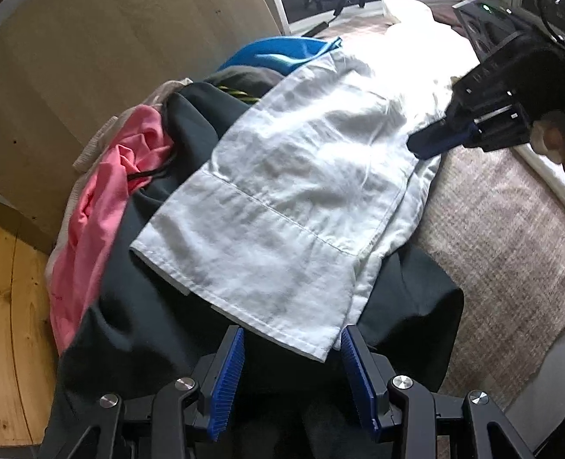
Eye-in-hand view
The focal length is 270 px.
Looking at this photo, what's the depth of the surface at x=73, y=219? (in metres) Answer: About 0.185m
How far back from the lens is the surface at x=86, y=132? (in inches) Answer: About 11.9in
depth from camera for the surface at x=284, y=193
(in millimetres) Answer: About 141mm
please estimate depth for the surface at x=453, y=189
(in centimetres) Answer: About 23.0cm
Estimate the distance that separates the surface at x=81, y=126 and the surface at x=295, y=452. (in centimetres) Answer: About 45.3cm
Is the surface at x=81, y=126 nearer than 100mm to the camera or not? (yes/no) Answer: No
